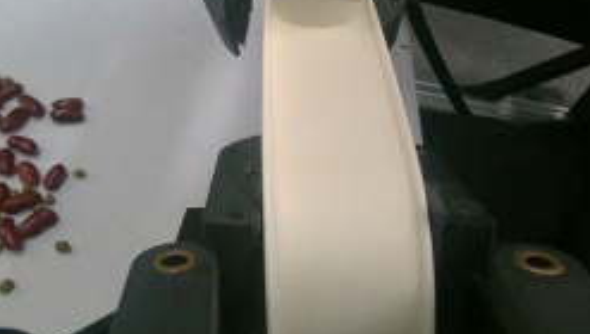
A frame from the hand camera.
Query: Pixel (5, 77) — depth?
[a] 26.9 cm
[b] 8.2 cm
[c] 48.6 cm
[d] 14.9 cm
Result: a
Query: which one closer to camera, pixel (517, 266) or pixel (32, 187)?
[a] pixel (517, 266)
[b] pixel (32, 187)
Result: a
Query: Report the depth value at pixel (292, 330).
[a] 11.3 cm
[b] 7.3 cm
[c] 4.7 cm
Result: b
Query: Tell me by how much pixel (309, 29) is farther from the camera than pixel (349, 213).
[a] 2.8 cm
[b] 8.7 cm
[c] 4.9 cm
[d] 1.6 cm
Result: a
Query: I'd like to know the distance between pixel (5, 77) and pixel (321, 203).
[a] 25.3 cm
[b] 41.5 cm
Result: a
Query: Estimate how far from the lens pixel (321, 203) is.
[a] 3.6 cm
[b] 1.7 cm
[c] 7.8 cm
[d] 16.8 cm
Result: c
